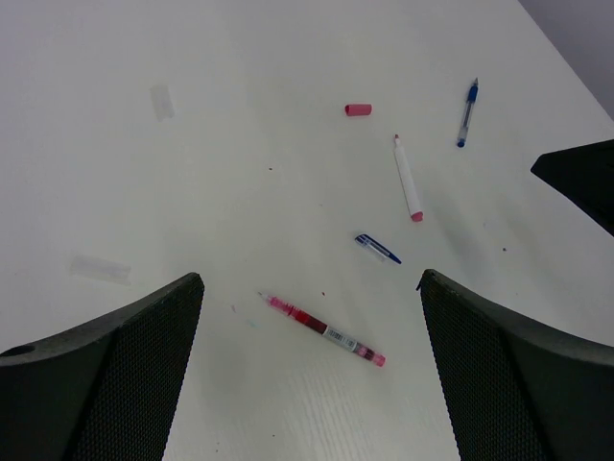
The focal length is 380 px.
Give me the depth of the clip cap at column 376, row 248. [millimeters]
374 millimeters
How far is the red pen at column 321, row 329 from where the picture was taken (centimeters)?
32.3 centimeters
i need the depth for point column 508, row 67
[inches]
22.5 inches
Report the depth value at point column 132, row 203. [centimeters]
33.2 centimeters
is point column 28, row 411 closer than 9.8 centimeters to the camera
Yep
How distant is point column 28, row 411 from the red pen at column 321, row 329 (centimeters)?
27.3 centimeters
